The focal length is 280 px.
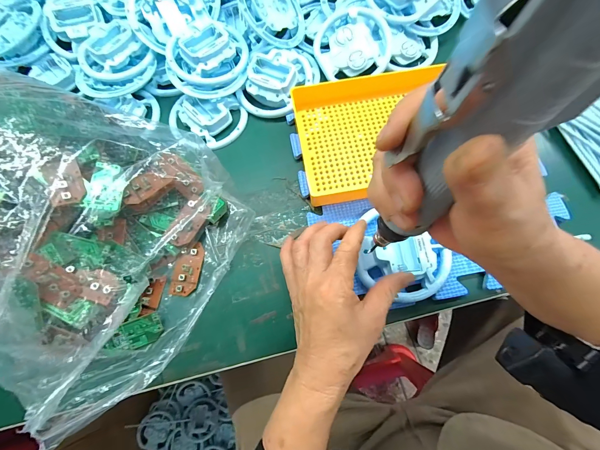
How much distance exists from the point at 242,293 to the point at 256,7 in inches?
14.49

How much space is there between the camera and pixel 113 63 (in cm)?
38.2

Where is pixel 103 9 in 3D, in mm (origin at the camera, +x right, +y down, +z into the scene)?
(-286, -314, 412)

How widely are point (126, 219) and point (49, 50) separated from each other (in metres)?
0.329

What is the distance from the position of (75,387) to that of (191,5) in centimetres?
47.9

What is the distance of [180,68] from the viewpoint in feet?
1.233

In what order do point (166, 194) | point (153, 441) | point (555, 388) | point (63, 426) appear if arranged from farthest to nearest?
point (153, 441) > point (166, 194) > point (63, 426) > point (555, 388)

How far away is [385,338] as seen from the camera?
1027mm

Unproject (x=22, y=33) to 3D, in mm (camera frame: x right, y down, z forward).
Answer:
(-411, -283, 419)

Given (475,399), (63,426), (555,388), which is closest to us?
(555,388)

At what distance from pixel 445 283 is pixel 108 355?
34.5 centimetres

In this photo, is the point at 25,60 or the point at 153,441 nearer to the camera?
the point at 25,60

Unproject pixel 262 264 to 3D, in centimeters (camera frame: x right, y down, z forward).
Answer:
(-4.2, 4.4, 31.8)

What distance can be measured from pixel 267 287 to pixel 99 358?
16.8 cm

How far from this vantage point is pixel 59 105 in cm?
29.1

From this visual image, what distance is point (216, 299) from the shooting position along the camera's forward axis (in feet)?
1.019

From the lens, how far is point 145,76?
38.6cm

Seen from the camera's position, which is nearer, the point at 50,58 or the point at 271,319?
the point at 271,319

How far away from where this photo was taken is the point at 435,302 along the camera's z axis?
301 millimetres

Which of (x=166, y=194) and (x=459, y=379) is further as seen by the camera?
(x=459, y=379)

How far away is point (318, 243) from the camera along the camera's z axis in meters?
0.254

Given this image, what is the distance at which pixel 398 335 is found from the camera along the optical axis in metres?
1.035

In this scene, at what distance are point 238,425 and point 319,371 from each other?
0.207m
